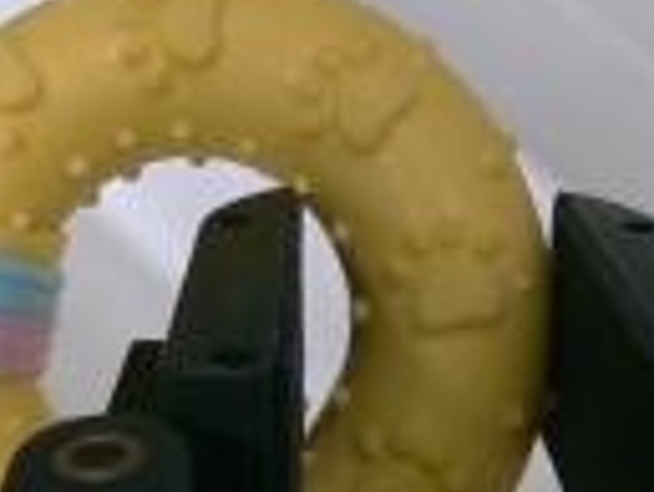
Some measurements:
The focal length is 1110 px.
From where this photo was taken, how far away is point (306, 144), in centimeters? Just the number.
9.7
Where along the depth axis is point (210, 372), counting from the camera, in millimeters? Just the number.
74
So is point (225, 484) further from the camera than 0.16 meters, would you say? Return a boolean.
False
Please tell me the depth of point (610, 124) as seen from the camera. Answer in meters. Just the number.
0.242
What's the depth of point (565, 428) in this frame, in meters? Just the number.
0.095
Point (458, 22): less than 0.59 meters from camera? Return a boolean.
True
